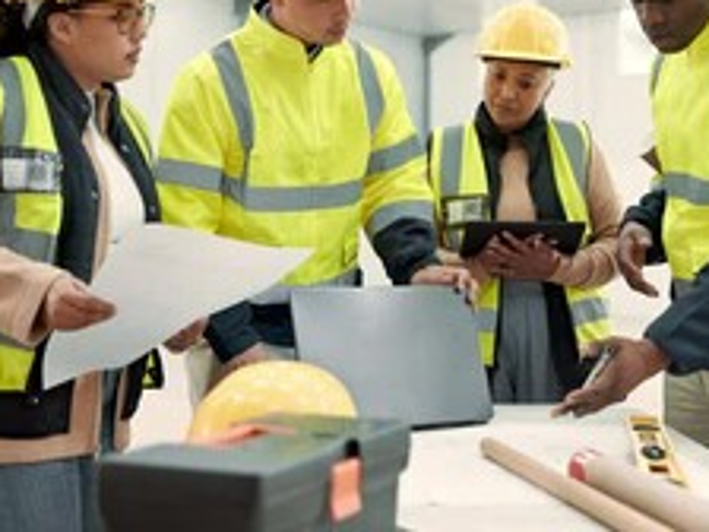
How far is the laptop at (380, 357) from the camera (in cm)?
186.7
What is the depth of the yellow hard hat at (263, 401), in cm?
119.2
